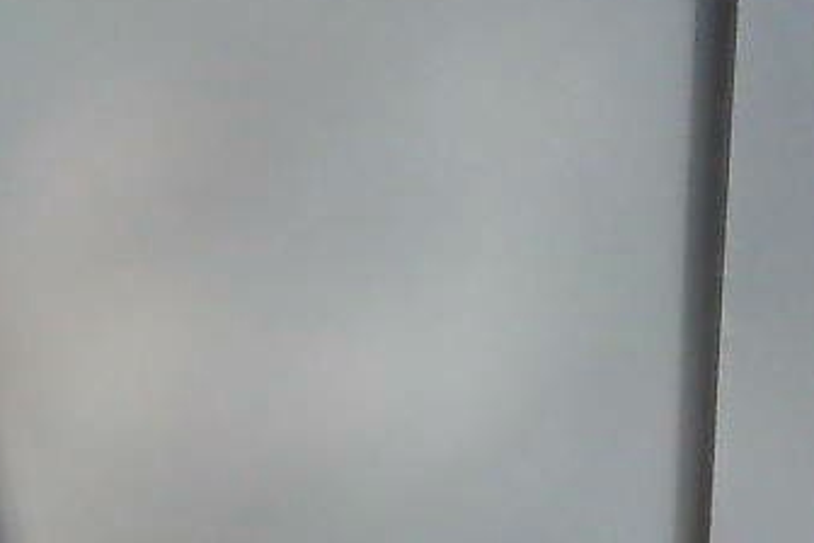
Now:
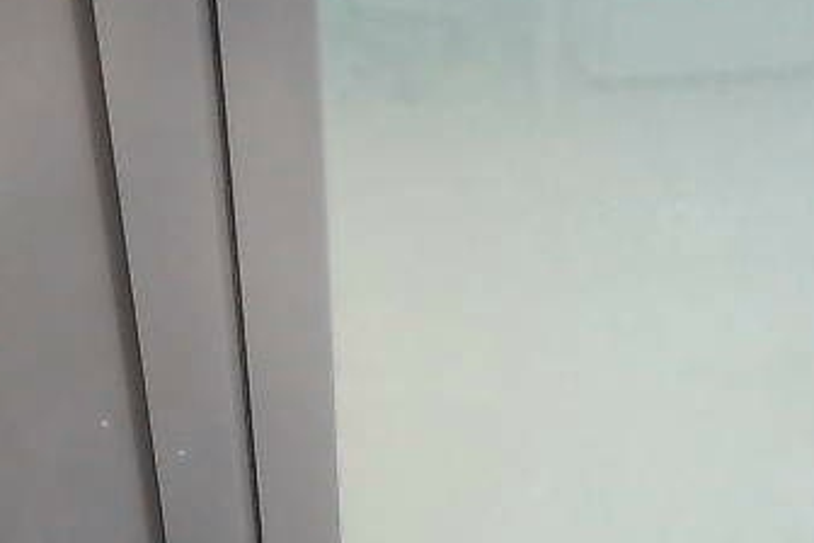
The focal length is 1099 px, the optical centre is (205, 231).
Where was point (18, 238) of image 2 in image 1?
out of view
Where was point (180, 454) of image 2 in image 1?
out of view
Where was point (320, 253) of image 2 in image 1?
out of view
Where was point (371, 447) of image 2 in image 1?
out of view
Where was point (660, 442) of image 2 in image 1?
out of view
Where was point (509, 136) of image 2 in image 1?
out of view
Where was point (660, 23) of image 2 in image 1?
out of view
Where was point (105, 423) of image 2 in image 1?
out of view
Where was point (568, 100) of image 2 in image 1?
out of view
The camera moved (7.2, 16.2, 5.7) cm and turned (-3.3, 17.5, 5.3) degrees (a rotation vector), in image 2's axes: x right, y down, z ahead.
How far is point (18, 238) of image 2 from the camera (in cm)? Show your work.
Same point in image 1: out of view, so can't triangulate
Depth ≈ 29.7 cm
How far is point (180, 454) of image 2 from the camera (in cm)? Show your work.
Same point in image 1: out of view, so can't triangulate
Depth ≈ 32.5 cm
